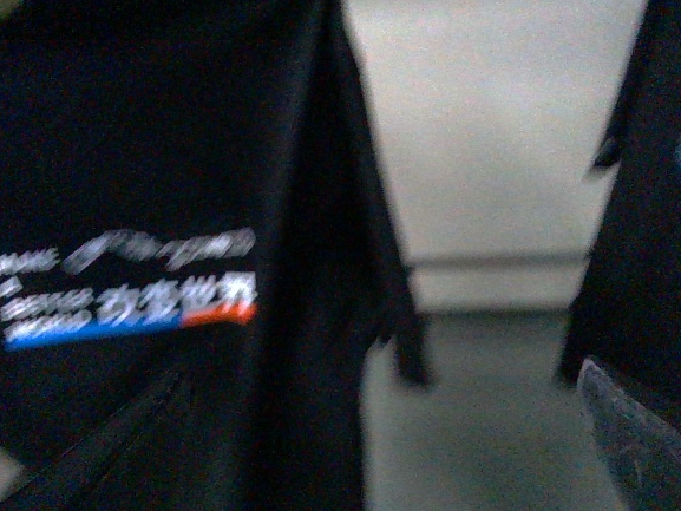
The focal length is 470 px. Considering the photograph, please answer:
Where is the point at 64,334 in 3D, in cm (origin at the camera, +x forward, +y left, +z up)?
(35.6, 21.3, -6.1)

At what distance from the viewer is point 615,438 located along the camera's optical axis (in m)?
0.087

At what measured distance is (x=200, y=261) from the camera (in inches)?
13.36

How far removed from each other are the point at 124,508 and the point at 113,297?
0.305 meters

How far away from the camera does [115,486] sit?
2.97 inches

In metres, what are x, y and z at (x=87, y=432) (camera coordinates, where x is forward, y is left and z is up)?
(0.071, 0.039, -0.027)

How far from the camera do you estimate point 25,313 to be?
13.98 inches

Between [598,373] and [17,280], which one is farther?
[17,280]

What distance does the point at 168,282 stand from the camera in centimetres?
34.8

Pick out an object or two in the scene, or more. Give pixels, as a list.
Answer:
- shirt (135, 155)

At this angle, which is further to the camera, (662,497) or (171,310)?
(171,310)

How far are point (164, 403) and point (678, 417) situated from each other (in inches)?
3.62

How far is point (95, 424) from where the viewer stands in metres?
0.072

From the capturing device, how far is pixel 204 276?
13.56 inches

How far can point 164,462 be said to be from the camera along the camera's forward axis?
9.0cm

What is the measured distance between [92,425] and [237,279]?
0.262 metres
